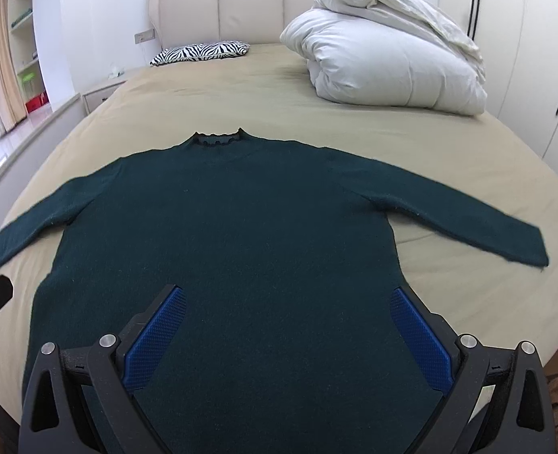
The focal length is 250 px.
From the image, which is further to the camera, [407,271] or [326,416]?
[407,271]

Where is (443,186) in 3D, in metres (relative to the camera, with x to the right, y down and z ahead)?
(0.291, -0.069, 0.367)

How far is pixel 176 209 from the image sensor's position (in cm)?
33.6

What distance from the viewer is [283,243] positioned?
11.83 inches

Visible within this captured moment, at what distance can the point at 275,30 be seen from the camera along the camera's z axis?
1420 millimetres

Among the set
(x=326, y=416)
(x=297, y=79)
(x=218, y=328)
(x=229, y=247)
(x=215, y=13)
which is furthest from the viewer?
(x=215, y=13)

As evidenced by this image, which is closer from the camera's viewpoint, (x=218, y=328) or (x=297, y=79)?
(x=218, y=328)

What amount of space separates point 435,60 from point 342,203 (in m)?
0.637

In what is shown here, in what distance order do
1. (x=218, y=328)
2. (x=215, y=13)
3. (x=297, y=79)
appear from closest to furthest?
(x=218, y=328) < (x=297, y=79) < (x=215, y=13)

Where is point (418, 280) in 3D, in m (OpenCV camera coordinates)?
(0.171, 0.068, 0.269)

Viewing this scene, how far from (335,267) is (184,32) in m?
1.978

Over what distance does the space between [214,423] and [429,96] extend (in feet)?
2.989

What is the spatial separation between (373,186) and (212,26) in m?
1.817

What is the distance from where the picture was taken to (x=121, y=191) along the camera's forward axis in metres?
0.360

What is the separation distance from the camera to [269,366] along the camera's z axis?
0.202 metres

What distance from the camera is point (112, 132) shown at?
54.1cm

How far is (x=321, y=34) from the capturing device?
0.582 metres

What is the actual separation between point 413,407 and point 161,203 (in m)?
0.408

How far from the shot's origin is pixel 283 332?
22.5cm

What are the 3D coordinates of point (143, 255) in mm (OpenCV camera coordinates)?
(-172, 37, 280)

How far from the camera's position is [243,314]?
0.237 meters

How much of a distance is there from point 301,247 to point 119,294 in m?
0.228

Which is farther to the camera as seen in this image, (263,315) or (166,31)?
(166,31)
